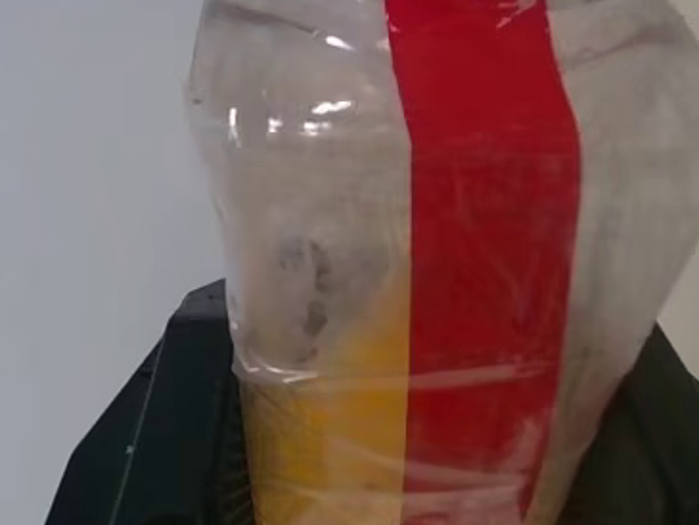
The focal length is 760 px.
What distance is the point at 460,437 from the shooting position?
0.214ft

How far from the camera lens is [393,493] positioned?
69mm

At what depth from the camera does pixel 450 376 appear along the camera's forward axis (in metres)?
0.062

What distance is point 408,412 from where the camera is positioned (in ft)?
0.209

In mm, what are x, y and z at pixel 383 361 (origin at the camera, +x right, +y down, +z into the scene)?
(3, 8, 62)

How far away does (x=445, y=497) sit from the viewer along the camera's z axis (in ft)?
0.227

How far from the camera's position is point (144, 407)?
6.8cm

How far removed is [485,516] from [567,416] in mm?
13

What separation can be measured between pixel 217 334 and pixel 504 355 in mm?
27

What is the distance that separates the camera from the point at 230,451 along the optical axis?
0.221 ft

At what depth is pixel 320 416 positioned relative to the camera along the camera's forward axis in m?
0.065

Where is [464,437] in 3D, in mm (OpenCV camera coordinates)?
(10, 15, 65)

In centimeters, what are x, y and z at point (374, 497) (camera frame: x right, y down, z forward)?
(0.2, 2.1, 6.9)

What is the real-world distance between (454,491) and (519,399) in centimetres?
1.1

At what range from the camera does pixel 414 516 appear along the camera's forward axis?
0.071 metres
